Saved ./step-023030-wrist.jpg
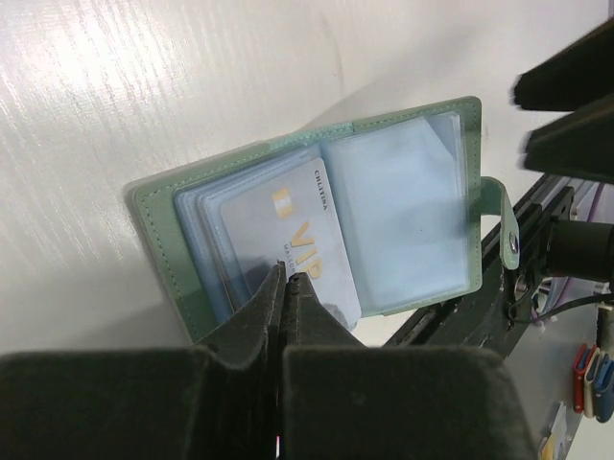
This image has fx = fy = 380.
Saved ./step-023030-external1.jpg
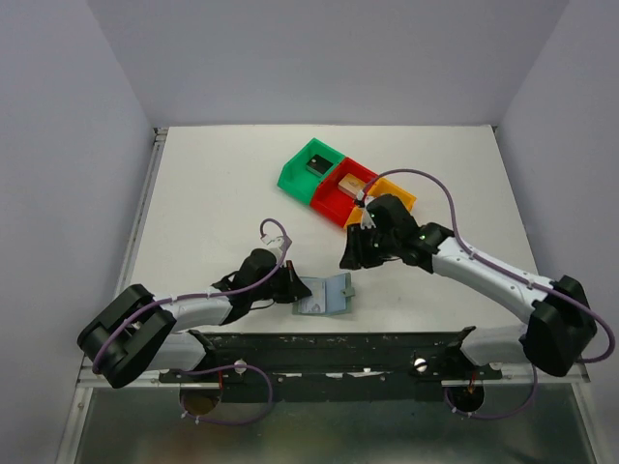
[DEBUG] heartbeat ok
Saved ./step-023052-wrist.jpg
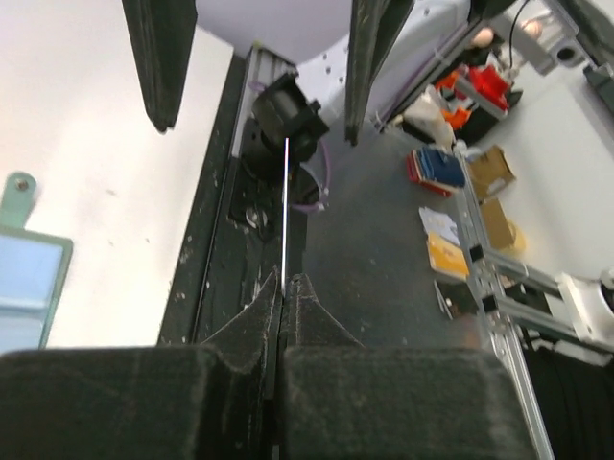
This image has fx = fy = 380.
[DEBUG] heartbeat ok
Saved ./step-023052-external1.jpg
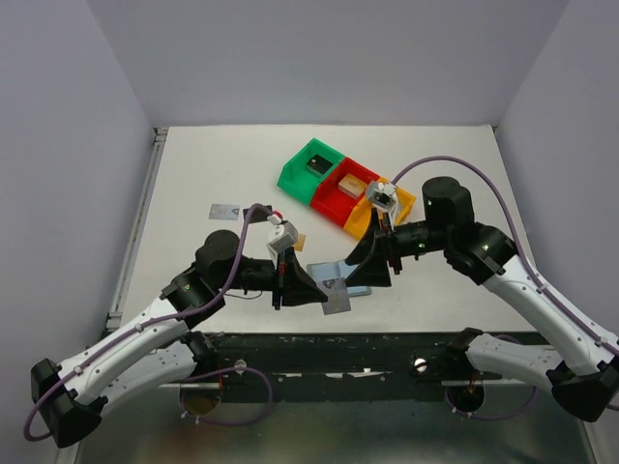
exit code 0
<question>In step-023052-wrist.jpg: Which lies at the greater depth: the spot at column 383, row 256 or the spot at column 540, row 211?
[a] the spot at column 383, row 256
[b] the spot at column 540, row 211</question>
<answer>b</answer>
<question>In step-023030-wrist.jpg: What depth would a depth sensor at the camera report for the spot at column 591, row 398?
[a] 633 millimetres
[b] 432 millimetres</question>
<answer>a</answer>
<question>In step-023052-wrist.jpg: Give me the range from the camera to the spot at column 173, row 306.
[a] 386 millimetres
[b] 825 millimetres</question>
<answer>a</answer>
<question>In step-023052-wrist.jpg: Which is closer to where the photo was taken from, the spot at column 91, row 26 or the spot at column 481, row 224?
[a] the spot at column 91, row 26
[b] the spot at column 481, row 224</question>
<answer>a</answer>
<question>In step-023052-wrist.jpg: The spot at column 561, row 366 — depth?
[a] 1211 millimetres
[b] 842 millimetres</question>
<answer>b</answer>
